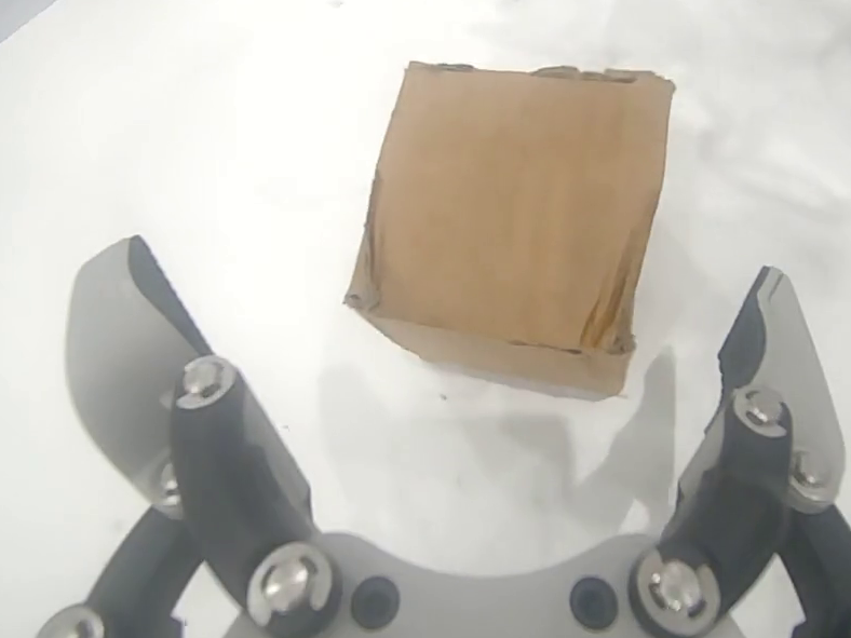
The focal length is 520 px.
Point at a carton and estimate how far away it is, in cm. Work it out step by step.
Location: (515, 214)
Opposite edges: (370, 192), (648, 241)
Apparent span = sqrt((648 - 370)^2 + (241 - 192)^2) = 282 px
True span: about 7.4 cm
Distance from the camera = focal length * true span / apparent span = 520 * 7.4 / 282 = 13.6 cm
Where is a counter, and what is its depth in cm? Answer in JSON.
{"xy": [93, 129], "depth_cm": 29.8}
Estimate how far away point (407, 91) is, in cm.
15.4
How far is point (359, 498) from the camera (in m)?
0.20
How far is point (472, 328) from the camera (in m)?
0.13
